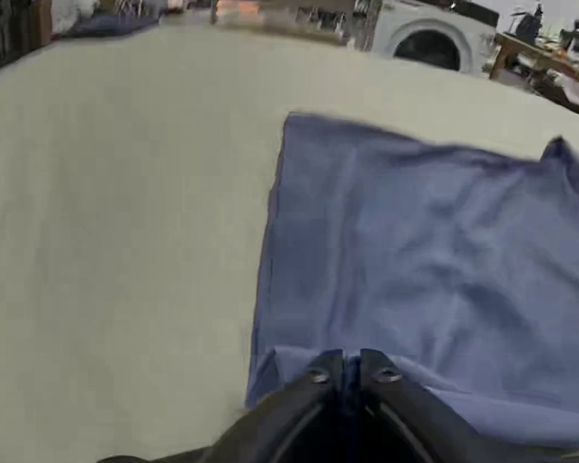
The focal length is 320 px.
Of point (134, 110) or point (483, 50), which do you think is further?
point (483, 50)

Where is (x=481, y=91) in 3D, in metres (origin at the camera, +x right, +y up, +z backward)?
(0.550, 0.410, -0.751)

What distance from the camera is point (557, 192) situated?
36.9cm

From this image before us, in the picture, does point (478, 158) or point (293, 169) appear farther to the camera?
point (478, 158)

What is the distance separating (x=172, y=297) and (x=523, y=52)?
1.876 metres

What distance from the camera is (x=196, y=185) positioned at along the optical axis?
0.311 meters

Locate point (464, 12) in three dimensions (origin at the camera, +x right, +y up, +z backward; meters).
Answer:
(0.779, 1.034, -1.094)

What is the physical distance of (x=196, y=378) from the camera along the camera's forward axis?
18.7 centimetres

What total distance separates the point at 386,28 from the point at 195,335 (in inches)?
60.35

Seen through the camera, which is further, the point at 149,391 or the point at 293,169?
the point at 293,169

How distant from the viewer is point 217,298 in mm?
228

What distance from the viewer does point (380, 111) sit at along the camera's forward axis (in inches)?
19.77

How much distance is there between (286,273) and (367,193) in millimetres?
133

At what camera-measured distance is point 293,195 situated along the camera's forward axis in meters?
0.311

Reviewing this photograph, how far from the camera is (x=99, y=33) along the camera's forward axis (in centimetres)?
69.5

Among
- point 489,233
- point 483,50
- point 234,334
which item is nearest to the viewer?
point 234,334

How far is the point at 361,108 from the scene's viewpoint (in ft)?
1.634

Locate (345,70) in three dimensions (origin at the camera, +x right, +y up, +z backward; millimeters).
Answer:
(119, 370, -663)

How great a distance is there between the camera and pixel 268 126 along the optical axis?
16.22 inches

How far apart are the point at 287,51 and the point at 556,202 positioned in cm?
70.4

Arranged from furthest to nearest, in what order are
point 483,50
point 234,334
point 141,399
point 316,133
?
point 483,50, point 316,133, point 234,334, point 141,399

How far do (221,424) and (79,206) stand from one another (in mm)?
236

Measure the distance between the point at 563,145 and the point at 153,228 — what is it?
627 mm
